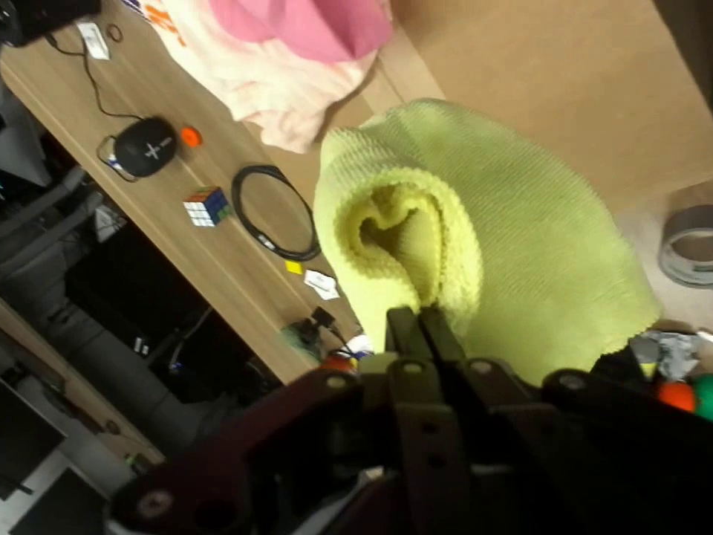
From the viewpoint of this shot, is the cardboard box at pixel x=553, y=88 under 0.29 metres away? (yes/no)

No.

Has the towel at pixel x=553, y=246 got more than 0.4 metres of space between it and the camera? (yes/no)

No.

Which is further off, the point at x=466, y=91 or the point at x=73, y=360?

As for the point at x=466, y=91 and the point at x=73, y=360, the farther away is the point at x=73, y=360.

Is the point at x=648, y=69 nearer to the camera than the point at x=547, y=323, or the other way round?

The point at x=547, y=323 and the point at x=648, y=69 differ in depth, and the closer of them is the point at x=547, y=323.

Roughly how far is the towel at pixel x=553, y=246 from the cardboard box at pixel x=553, y=88 in the actual scene in metres? Roughly is fine.

The segment joining the towel at pixel x=553, y=246 and the cardboard box at pixel x=553, y=88 has a length of 0.27 metres.

what is distance of the point at x=14, y=388 to the camera
(in metres) Roughly is fine.

The camera is separated from the point at x=14, y=388 by 2.64 metres.

Which one is closer up, the point at x=557, y=96 or the point at x=617, y=368?

Looking at the point at x=557, y=96 and the point at x=617, y=368, the camera sits closer to the point at x=557, y=96.

